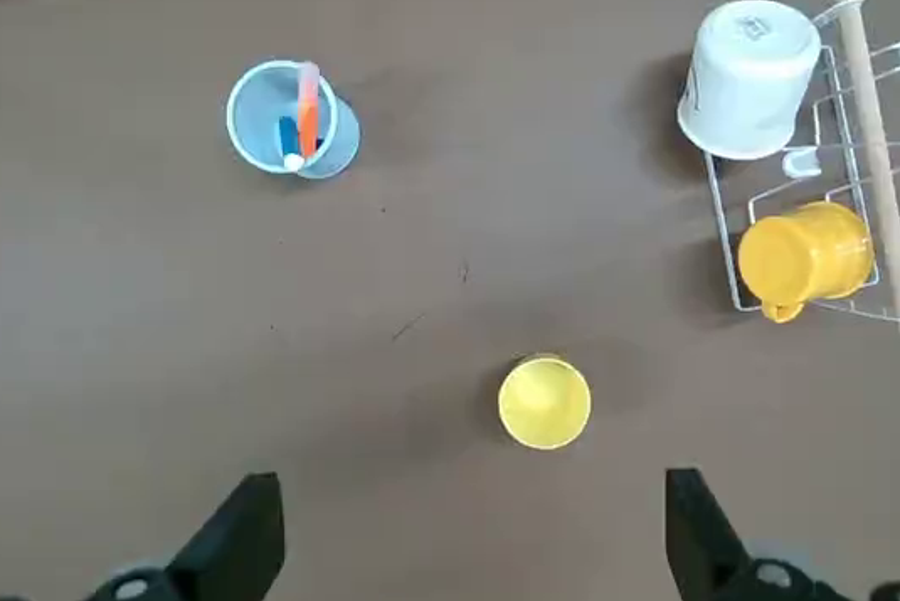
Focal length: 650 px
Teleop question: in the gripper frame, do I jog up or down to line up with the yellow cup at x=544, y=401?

Down.

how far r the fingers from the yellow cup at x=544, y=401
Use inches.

17.1 in.

